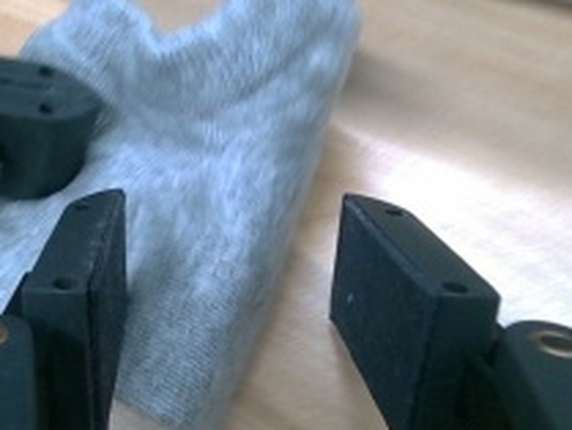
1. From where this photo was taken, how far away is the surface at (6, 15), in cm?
17.3
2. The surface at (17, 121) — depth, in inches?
3.7
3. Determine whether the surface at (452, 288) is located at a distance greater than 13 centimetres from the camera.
no
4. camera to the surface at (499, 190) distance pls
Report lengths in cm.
12.2
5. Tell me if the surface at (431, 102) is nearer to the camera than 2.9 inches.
no
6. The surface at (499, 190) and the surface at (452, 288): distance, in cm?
5.6
